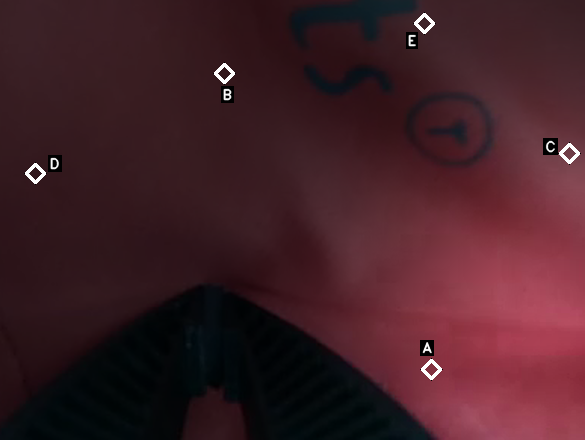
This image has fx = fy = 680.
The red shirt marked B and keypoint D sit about 4 cm from each other.
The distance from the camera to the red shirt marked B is 11 cm.
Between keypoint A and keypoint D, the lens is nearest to keypoint D.
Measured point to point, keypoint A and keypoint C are 5 cm apart.
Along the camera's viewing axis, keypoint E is 11 cm out.
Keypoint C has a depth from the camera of 12 cm.
